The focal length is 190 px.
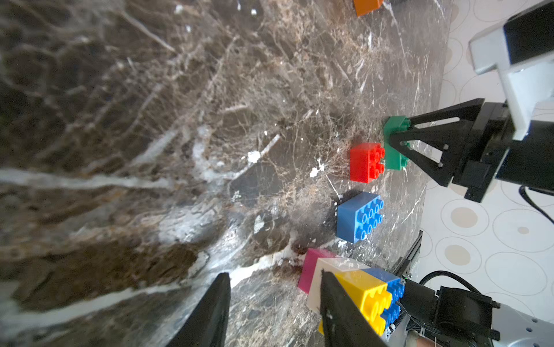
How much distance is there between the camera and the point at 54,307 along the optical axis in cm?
6.2

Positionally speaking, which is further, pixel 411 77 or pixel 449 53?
pixel 449 53

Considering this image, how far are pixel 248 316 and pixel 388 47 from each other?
11.88 inches

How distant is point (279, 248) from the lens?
5.46 inches

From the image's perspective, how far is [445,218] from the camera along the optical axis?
23.81 inches

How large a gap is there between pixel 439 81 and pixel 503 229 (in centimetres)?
41.5

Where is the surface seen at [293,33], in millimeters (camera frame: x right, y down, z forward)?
(12, -83, 122)

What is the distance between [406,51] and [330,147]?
24.3 centimetres

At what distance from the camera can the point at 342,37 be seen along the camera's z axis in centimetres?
16.2

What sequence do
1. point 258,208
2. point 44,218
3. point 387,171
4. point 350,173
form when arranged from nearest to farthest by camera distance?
1. point 44,218
2. point 258,208
3. point 350,173
4. point 387,171

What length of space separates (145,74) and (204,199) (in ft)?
0.175

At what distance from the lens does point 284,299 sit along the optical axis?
150 millimetres

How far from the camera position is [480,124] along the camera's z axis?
0.614 feet

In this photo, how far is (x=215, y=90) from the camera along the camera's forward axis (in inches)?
3.60

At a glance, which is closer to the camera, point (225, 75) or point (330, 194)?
point (225, 75)

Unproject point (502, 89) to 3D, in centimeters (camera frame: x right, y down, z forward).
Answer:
(61.1, -21.0, 51.7)

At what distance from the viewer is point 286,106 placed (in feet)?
0.414

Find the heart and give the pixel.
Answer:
(359, 288)
